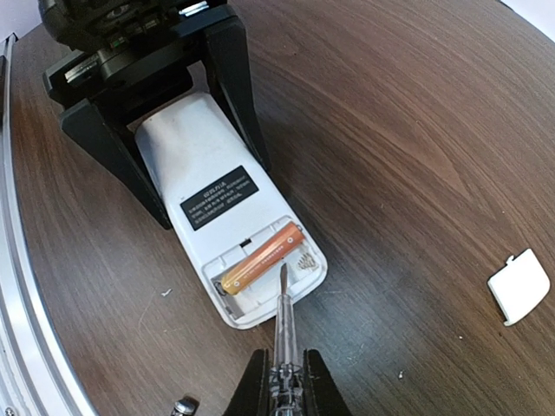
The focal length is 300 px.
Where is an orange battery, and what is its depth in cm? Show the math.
Pixel: (290, 236)
Opposite edges: (225, 289), (299, 229)
Size in the image = sqrt((299 - 225)^2 + (289 - 229)^2) = 95 px
Physical size ≈ 4.2 cm
Distance from the camera = focal length * physical size / size in the image = 300 * 4.2 / 95 = 13.3 cm
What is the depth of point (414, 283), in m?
0.151
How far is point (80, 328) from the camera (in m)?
0.141
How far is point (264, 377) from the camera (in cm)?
7.2
